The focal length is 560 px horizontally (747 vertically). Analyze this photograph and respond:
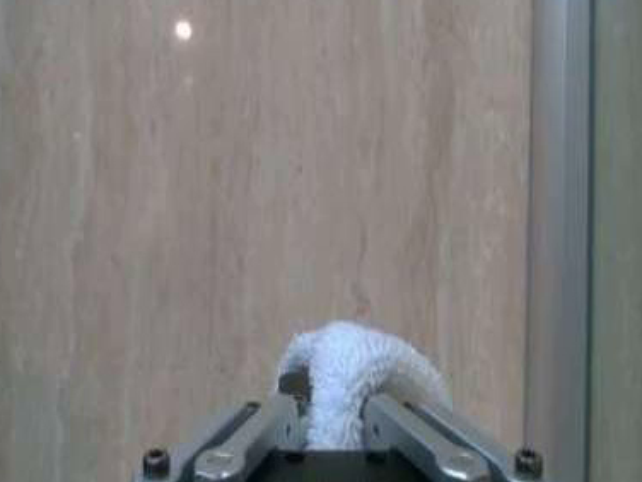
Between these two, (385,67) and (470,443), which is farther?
(385,67)

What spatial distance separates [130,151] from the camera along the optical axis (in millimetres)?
406

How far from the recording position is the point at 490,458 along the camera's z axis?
5.57 inches

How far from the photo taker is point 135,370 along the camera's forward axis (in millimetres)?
404

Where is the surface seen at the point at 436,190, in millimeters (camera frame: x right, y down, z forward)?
(93, -31, 452)

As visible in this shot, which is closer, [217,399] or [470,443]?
[470,443]

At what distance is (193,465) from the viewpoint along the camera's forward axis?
0.437 feet

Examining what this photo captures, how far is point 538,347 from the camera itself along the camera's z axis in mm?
436

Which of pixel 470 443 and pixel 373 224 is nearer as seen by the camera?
pixel 470 443

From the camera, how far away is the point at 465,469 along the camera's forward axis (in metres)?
0.135

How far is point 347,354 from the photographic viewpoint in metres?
0.178

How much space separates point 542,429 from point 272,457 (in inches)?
13.24

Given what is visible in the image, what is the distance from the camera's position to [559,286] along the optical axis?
1.394ft

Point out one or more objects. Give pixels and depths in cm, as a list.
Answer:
- beige stone-tiled wall (221,161): 41.9 cm

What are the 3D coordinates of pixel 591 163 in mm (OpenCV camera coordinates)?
(216, -47, 451)

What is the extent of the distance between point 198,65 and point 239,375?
0.584 ft

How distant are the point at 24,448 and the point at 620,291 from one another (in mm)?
474

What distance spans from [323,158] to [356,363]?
270 millimetres
